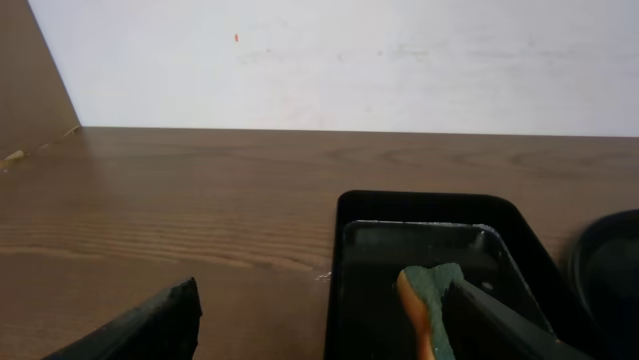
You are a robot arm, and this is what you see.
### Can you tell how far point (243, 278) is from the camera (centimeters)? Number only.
31.2

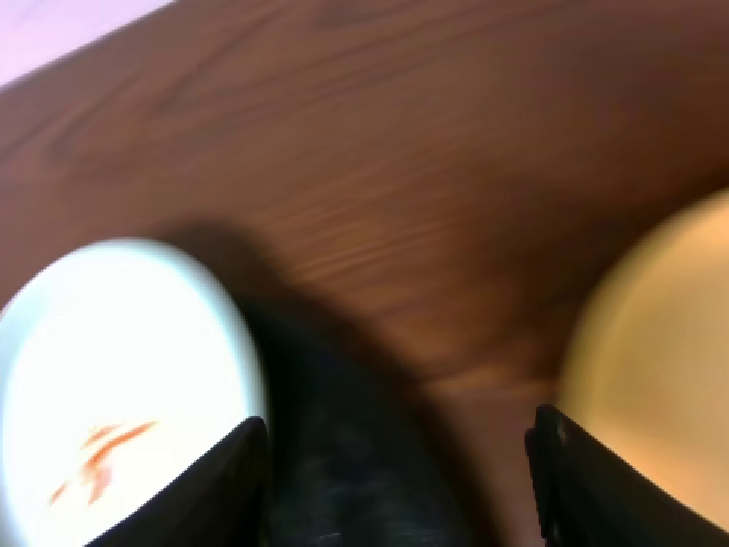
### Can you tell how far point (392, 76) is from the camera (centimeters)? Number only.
28.7

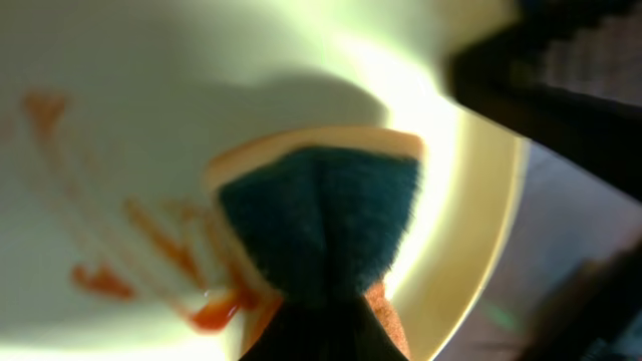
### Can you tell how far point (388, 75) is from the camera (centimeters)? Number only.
10.4

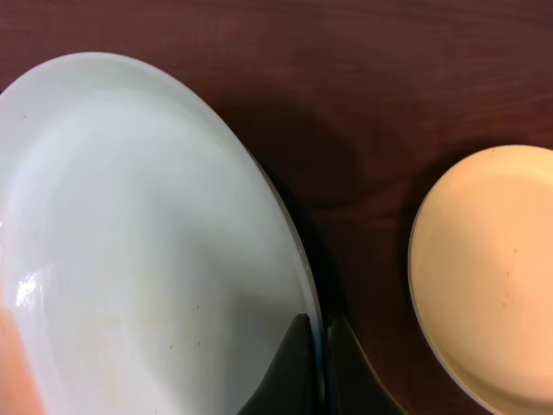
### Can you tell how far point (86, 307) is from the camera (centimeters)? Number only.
14.7

